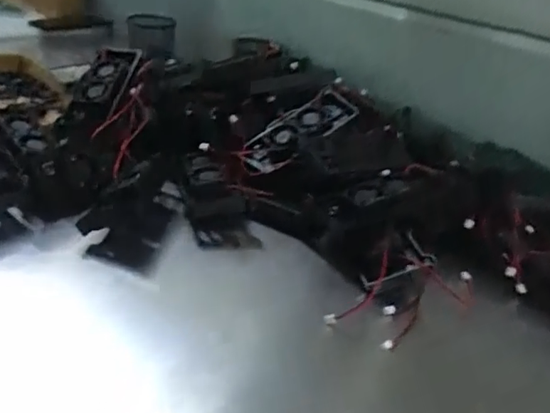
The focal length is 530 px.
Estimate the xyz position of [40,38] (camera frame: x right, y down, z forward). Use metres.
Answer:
(-0.507, -0.362, 1.154)

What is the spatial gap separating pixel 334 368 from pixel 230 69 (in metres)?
0.41

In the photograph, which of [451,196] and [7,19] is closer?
[451,196]

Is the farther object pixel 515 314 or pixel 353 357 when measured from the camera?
pixel 353 357

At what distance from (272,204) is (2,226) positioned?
27.7 centimetres

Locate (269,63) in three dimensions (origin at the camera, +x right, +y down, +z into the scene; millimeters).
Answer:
(-8, -193, 720)

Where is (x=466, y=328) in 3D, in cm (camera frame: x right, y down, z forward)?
(19.2, 12.2, 53.6)

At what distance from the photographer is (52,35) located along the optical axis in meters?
1.16

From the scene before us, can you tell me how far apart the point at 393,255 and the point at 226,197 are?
7.23 inches

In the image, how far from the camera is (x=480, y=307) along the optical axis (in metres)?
0.54

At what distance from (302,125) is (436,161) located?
165 millimetres

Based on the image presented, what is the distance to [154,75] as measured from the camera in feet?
2.12

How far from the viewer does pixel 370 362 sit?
1.926ft

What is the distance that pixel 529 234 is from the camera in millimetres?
571

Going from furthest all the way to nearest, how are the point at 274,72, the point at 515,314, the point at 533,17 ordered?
the point at 533,17 > the point at 274,72 > the point at 515,314

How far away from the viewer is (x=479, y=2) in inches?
39.05

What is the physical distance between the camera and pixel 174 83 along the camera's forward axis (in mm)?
665

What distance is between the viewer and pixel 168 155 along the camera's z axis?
2.033 ft

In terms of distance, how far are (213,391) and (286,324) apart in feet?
0.38

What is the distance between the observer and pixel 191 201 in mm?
565

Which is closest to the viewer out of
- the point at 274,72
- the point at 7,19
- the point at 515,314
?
the point at 515,314

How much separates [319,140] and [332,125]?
3.0 centimetres

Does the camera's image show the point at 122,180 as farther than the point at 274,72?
No
